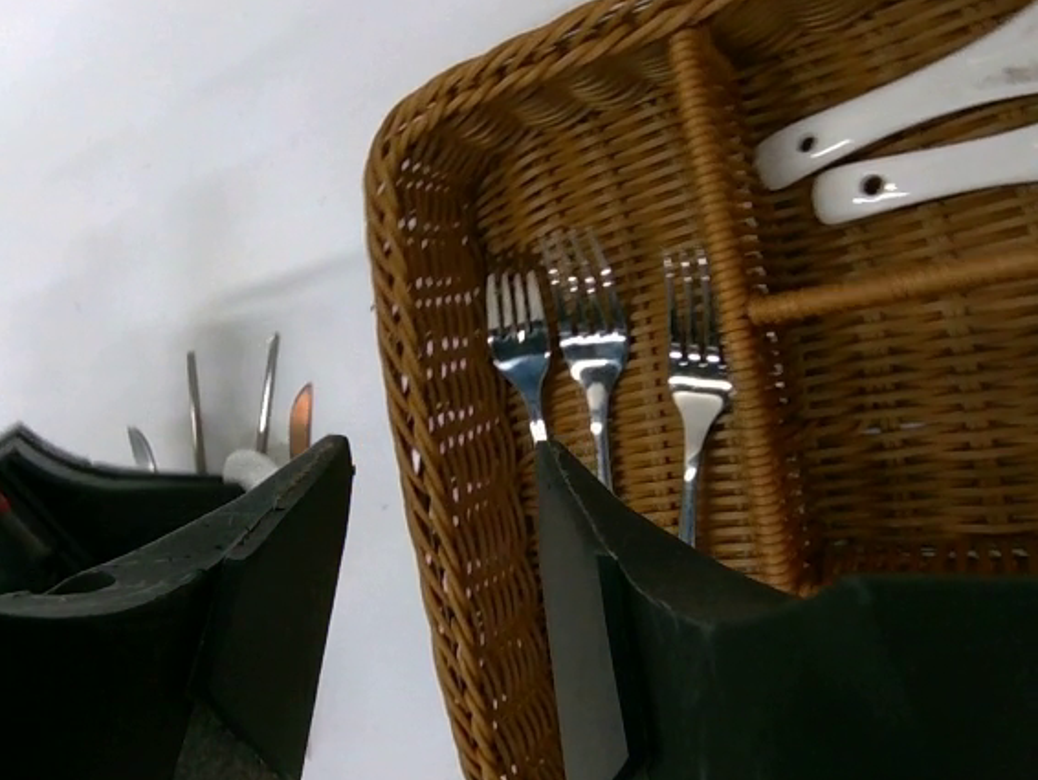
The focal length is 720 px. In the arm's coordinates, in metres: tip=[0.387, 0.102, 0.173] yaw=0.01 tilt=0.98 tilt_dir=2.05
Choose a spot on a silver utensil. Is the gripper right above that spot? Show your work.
Silver utensil: pixel (518, 333)
Spot straight below the gripper: (670, 401)
Offset right in the image ≈ -0.057 m
Offset up in the image ≈ 0.026 m
Image right, in the arm's axes = (cos(yaw), sin(yaw)) = (cos(0.01), sin(0.01)) = (1.000, 0.010)
Image up, in the arm's axes = (-sin(yaw), cos(yaw)) = (-0.010, 1.000)
Move = offset right * image right + offset up * image up = -0.057 * (1.000, 0.010) + 0.026 * (-0.010, 1.000) = (-0.057, 0.025) m
Target = tip + move = (0.387, 0.102) + (-0.057, 0.025) = (0.330, 0.127) m
Distance to move = sqrt((-0.057)^2 + 0.025^2) = 0.062 m
Lined up (within 0.02 m)? 0.062 >= 0.02, so no
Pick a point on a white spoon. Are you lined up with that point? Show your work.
White spoon: pixel (994, 70)
Spot straight below the gripper: (670, 401)
Offset right in the image ≈ 0.095 m
Offset up in the image ≈ 0.100 m
Image right, in the arm's axes = (cos(yaw), sin(yaw)) = (cos(0.01), sin(0.01)) = (1.000, 0.010)
Image up, in the arm's axes = (-sin(yaw), cos(yaw)) = (-0.010, 1.000)
Move = offset right * image right + offset up * image up = 0.095 * (1.000, 0.010) + 0.100 * (-0.010, 1.000) = (0.094, 0.101) m
Target = tip + move = (0.387, 0.102) + (0.094, 0.101) = (0.481, 0.203) m
Distance to move = sqrt(0.094^2 + 0.101^2) = 0.138 m
Lined up (within 0.02 m)? 0.138 >= 0.02, so no
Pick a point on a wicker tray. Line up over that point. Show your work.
Wicker tray: pixel (877, 446)
Spot straight below the gripper: (670, 401)
Offset right in the image ≈ 0.067 m
Offset up in the image ≈ -0.012 m
Image right, in the arm's axes = (cos(yaw), sin(yaw)) = (cos(0.01), sin(0.01)) = (1.000, 0.010)
Image up, in the arm's axes = (-sin(yaw), cos(yaw)) = (-0.010, 1.000)
Move = offset right * image right + offset up * image up = 0.067 * (1.000, 0.010) + (-0.012) * (-0.010, 1.000) = (0.067, -0.011) m
Target = tip + move = (0.387, 0.102) + (0.067, -0.011) = (0.454, 0.091) m
Distance to move = sqrt(0.067^2 + (-0.011)^2) = 0.068 m
Already lined up (within 0.02 m)? 0.068 >= 0.02, so no
